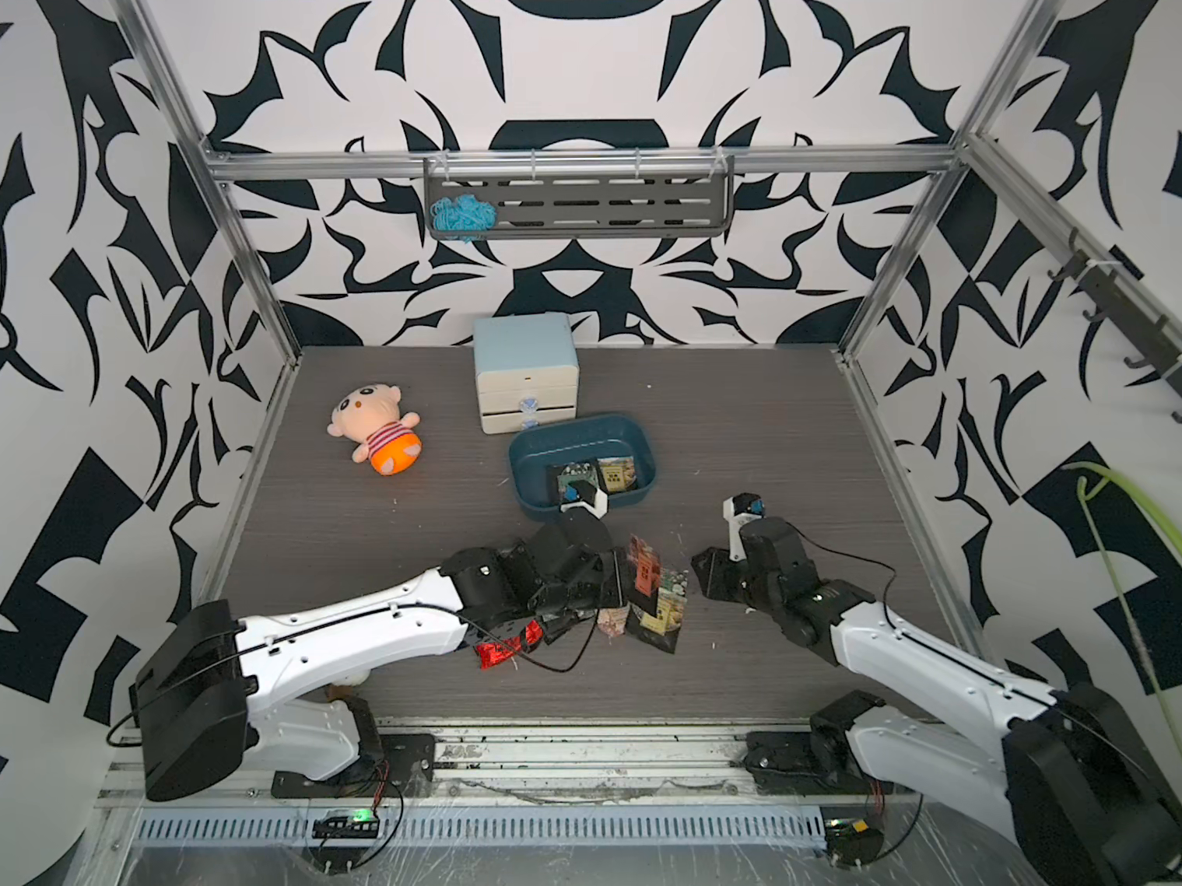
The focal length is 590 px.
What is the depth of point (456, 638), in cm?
51.3
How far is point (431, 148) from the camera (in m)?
0.936
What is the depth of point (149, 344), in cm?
83.6
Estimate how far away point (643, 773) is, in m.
0.751
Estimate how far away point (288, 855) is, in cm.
69.8
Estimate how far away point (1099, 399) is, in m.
0.726
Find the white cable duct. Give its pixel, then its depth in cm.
(176, 829), 71.4 cm
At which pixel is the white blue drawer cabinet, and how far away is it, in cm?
(527, 365), 98.6 cm
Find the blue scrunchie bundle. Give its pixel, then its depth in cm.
(468, 211), 92.5 cm
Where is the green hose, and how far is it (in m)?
(1078, 471), 0.735 m
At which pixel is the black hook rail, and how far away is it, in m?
(1122, 300), 0.652 m
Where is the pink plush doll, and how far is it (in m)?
(372, 417), 1.020 m
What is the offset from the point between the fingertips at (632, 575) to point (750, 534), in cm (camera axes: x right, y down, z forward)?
13.0, -6.4, -5.7
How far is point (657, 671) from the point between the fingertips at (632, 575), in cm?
18.7
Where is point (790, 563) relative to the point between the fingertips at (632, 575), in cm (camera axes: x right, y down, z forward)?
16.8, -3.5, -7.7
